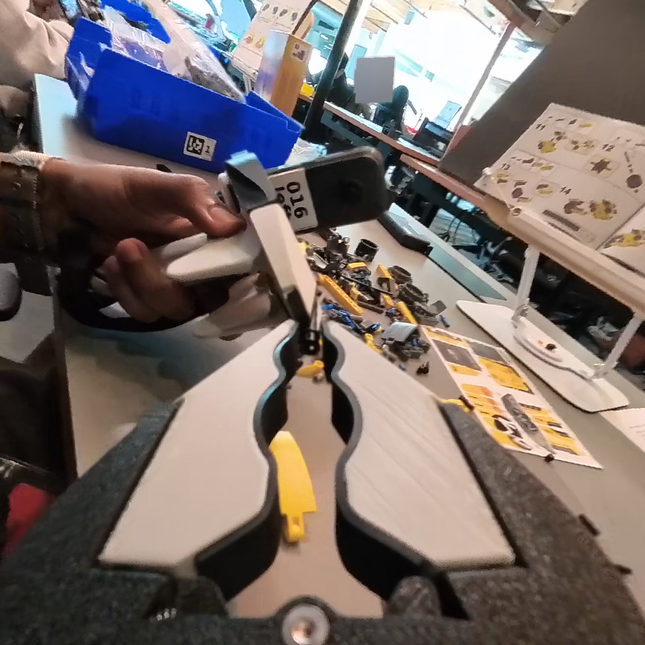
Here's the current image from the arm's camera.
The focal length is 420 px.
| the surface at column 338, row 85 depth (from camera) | 398.0cm |
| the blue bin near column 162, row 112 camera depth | 56.6cm |
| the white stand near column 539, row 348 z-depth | 56.0cm |
